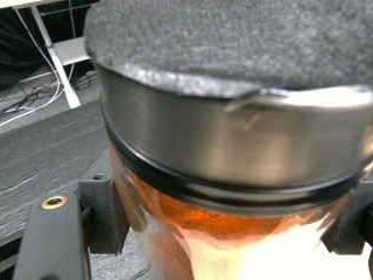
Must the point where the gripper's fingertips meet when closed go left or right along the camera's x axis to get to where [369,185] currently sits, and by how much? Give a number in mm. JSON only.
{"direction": "right", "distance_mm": 38}

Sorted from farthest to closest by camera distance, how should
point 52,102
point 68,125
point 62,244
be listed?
point 52,102 → point 68,125 → point 62,244

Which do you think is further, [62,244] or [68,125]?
[68,125]

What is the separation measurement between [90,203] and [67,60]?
5.863 feet

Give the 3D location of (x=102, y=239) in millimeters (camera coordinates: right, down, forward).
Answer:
(-26, 30, 77)

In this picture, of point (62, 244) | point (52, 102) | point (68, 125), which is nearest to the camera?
point (62, 244)

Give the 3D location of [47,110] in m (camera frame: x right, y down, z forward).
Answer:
(-0.898, -0.192, 1.657)

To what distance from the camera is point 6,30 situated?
1.536 metres

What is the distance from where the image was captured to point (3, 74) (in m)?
1.643

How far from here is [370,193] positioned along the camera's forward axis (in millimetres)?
69

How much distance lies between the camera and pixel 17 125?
155.6 centimetres

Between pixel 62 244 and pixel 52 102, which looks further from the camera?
pixel 52 102

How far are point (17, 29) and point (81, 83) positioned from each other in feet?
1.513

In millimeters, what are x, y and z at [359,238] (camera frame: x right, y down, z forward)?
(52, 30, 74)

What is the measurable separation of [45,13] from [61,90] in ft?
1.712

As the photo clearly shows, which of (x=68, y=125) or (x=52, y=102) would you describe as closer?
(x=68, y=125)

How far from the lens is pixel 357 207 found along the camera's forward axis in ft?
0.231

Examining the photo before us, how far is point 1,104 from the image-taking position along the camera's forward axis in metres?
1.722

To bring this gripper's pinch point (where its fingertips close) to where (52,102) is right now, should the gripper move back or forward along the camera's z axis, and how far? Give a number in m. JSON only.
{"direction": "forward", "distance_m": 1.608}

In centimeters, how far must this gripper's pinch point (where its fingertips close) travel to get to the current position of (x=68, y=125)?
27.9

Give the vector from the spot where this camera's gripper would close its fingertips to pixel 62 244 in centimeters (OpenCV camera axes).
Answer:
(-4.1, 1.6, -5.6)

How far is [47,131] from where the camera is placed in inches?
12.91

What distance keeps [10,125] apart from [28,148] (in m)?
1.531

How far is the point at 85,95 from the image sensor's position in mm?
1743

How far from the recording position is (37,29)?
5.084ft

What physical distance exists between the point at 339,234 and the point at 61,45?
1834mm

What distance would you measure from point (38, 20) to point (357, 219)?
5.587 ft
